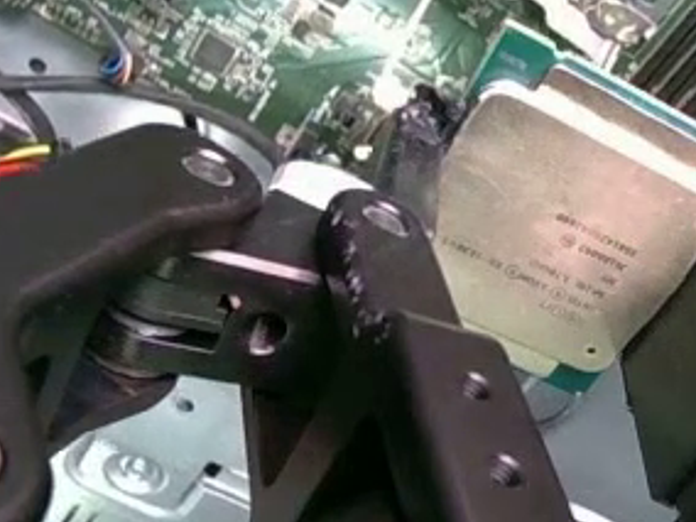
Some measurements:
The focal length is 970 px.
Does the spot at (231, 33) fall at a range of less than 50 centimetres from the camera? yes
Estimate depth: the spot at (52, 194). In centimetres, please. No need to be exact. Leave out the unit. 9
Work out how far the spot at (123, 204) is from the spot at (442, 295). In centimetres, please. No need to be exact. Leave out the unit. 3
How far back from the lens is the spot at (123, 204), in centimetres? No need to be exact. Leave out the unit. 10
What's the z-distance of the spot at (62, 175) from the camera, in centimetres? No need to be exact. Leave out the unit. 10
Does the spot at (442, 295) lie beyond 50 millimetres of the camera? yes
